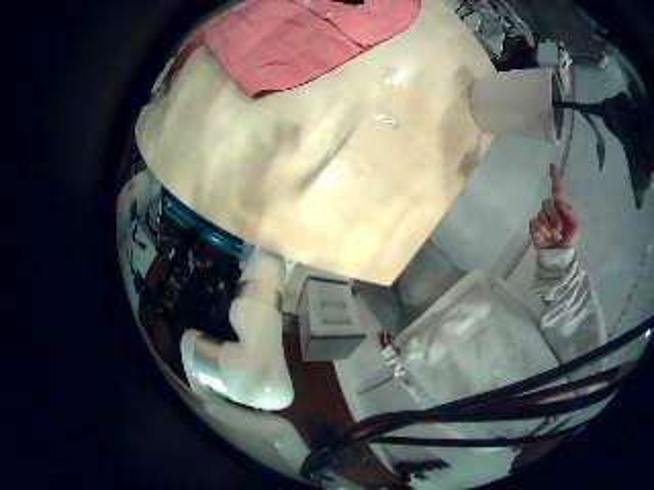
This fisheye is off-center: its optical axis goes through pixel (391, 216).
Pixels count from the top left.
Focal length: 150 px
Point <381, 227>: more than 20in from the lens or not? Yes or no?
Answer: no
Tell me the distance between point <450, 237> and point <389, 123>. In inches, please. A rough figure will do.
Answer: About 30in apart.
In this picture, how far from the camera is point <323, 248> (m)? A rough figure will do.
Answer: Depth: 0.31m.
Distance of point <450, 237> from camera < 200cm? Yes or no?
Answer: yes
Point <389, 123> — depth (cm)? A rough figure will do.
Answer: 27cm, roughly.
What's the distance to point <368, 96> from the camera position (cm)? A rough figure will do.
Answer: Approximately 23cm.
